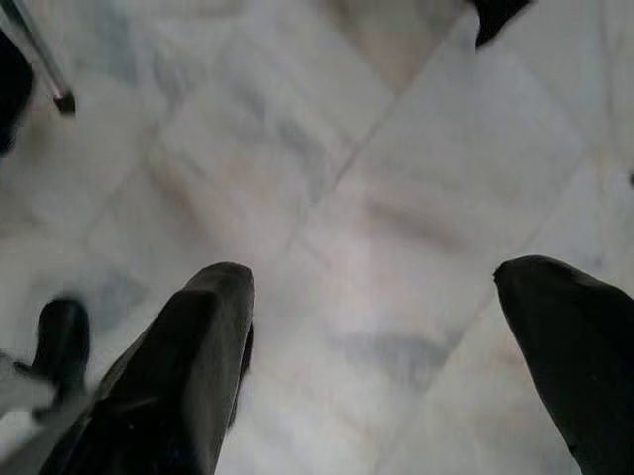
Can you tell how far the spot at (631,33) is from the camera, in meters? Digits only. 0.741
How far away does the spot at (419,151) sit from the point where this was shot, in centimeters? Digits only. 66.0
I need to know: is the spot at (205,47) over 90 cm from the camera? no
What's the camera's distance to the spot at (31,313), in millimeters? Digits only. 623
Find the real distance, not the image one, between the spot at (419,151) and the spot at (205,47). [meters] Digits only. 0.386
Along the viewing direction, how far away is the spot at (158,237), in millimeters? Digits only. 635
